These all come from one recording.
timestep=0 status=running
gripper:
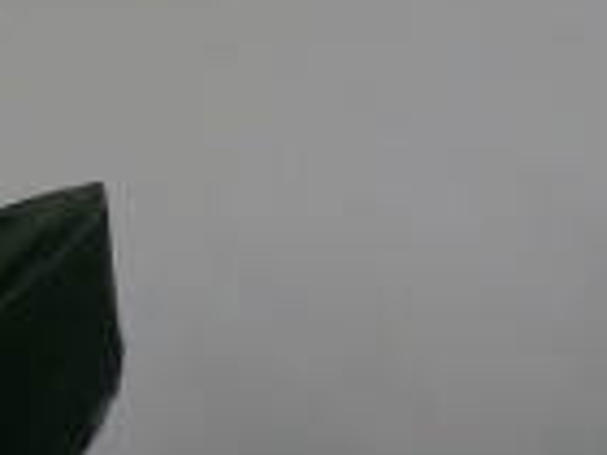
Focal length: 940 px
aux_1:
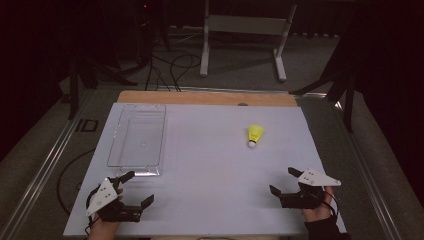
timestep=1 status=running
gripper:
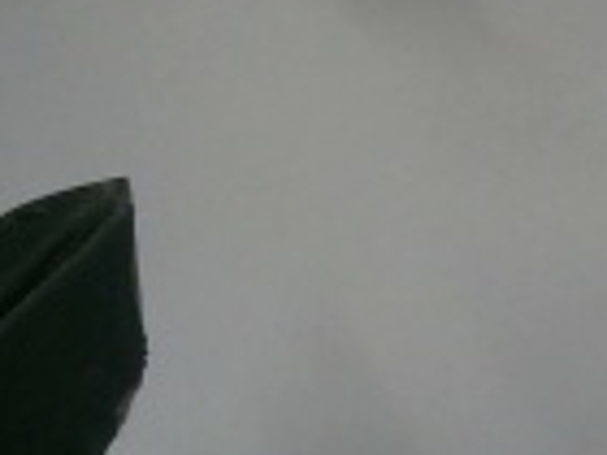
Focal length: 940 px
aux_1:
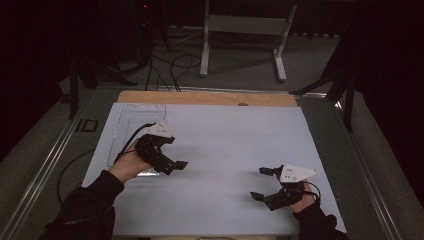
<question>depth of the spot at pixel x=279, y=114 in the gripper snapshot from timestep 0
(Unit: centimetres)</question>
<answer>Approx. 22.6 cm</answer>
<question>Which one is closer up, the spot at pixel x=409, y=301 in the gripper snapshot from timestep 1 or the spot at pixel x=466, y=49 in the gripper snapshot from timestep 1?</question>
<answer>The spot at pixel x=409, y=301 in the gripper snapshot from timestep 1</answer>
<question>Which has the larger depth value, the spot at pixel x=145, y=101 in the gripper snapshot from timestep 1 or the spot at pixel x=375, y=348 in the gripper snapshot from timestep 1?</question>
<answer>The spot at pixel x=145, y=101 in the gripper snapshot from timestep 1</answer>
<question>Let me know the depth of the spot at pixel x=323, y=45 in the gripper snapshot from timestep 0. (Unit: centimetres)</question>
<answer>Approx. 24.0 cm</answer>
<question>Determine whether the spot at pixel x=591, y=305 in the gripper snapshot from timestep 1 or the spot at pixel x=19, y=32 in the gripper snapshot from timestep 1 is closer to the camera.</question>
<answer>The spot at pixel x=591, y=305 in the gripper snapshot from timestep 1</answer>
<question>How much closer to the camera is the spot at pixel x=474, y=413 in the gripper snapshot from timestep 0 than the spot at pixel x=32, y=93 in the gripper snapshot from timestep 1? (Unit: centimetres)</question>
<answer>10.3 cm</answer>
